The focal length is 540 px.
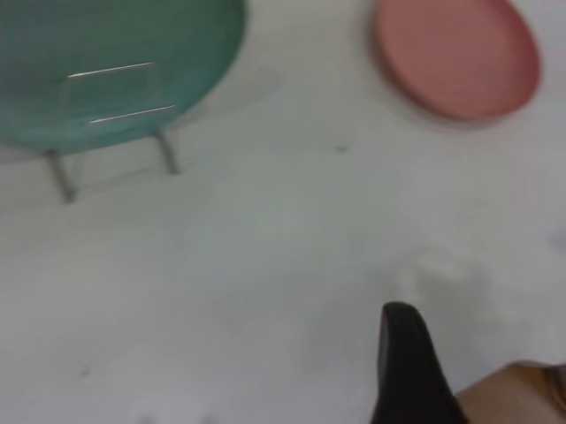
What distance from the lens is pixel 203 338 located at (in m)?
0.411

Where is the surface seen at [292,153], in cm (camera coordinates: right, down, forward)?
(0.3, -6.0, 49.5)

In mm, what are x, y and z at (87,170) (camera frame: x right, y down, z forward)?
(-160, -38, 432)

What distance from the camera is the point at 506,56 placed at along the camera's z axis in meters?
0.613

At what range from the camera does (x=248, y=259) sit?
1.459ft

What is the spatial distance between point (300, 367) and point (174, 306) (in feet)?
0.357

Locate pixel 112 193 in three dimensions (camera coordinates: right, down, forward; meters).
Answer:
(-0.140, -0.020, 0.431)

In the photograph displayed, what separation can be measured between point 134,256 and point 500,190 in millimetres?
362

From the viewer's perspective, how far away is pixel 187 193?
0.450 m

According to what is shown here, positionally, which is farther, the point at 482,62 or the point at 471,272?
the point at 482,62

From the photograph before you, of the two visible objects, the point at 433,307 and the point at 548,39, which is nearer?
the point at 433,307

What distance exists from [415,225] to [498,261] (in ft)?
0.292

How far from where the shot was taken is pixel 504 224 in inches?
21.12

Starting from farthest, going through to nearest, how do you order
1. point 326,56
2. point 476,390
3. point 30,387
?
point 326,56 → point 476,390 → point 30,387

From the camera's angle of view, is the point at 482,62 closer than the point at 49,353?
No

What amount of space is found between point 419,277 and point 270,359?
15.7cm

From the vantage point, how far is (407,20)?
58.5 centimetres

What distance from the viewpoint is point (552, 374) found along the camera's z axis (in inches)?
19.42

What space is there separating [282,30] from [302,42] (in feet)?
0.077

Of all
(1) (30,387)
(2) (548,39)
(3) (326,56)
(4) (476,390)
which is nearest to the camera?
(1) (30,387)

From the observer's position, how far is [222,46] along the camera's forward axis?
0.417 meters

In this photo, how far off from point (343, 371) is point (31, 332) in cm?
23.2

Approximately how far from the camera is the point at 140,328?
0.400 meters
